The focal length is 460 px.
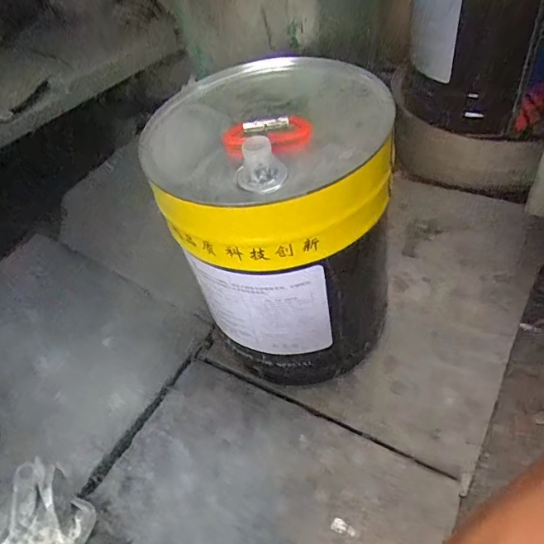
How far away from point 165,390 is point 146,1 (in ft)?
3.300

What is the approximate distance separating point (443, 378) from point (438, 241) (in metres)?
0.244

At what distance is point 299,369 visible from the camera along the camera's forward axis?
59.6cm

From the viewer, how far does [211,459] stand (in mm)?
584

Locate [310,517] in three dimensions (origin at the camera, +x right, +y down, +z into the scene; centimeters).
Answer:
(4.3, 27.8, 51.9)

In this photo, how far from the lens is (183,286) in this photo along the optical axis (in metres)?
0.784

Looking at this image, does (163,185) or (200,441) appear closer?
(163,185)

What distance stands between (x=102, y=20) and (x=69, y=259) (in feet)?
2.389

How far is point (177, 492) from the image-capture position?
56.3 cm

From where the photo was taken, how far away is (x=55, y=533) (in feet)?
1.505

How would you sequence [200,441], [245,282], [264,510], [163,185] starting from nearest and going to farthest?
[163,185] → [245,282] → [264,510] → [200,441]

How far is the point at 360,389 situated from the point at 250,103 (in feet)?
1.280

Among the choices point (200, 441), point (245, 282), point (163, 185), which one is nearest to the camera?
point (163, 185)

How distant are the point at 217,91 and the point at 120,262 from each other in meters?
0.402

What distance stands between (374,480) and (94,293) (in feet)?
1.834

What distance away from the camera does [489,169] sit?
0.852 meters

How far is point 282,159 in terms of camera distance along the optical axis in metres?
0.442

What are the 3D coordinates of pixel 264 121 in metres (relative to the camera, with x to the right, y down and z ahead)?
(-0.007, -0.159, 0.486)

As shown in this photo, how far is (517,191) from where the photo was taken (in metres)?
0.910

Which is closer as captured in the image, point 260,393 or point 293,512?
point 293,512

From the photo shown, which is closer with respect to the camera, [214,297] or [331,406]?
[214,297]

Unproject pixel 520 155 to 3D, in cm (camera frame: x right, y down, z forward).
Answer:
(43.7, -20.5, 80.9)

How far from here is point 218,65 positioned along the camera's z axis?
0.893m
